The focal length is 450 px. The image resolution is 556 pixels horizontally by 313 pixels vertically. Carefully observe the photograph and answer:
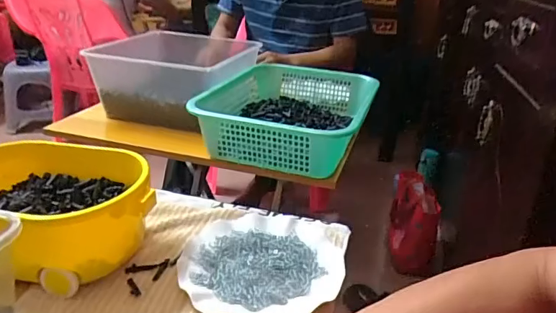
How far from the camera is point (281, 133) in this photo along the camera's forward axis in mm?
721

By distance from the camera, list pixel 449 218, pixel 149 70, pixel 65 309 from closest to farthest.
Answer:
pixel 65 309 → pixel 149 70 → pixel 449 218

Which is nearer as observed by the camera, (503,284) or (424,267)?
(503,284)

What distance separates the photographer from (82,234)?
45.4 cm

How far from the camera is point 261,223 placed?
584 millimetres

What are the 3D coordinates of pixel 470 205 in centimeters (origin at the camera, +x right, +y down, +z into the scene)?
(55.9, 14.3, 127.6)

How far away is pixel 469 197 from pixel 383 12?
88.5 cm

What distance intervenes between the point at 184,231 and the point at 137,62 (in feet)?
1.37

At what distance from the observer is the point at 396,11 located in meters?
1.85

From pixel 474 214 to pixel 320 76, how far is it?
2.088 ft

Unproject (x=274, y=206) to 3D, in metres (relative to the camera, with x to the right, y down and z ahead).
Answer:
(-0.010, 0.174, 1.557)

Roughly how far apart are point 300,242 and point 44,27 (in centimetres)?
153.2

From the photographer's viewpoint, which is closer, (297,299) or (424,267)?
(297,299)

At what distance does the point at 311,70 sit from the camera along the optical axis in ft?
3.38

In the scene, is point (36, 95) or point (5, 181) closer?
point (5, 181)

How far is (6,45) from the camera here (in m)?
2.04

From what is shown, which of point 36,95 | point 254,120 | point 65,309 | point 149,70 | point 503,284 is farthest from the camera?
point 36,95

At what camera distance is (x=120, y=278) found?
50.8 cm

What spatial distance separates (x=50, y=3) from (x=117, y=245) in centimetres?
139.0

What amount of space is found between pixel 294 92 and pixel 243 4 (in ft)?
1.81

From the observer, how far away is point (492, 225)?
51.08 inches

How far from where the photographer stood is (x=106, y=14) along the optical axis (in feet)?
5.10

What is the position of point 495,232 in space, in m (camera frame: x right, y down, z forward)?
(0.645, 0.225, 1.306)
